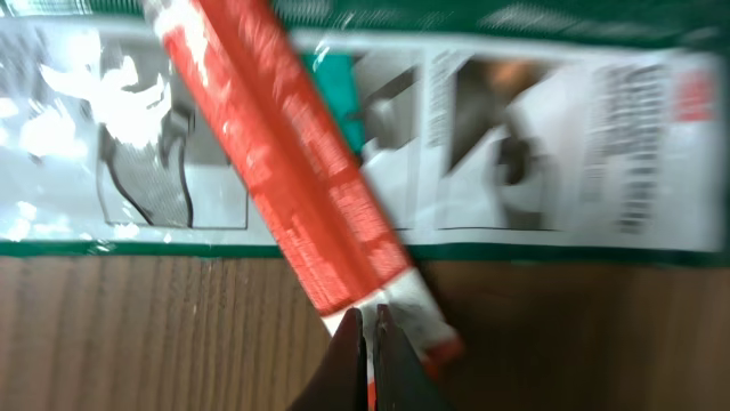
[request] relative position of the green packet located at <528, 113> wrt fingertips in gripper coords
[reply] 4.8 centimetres right, 5.1 centimetres up and 3.7 centimetres forward
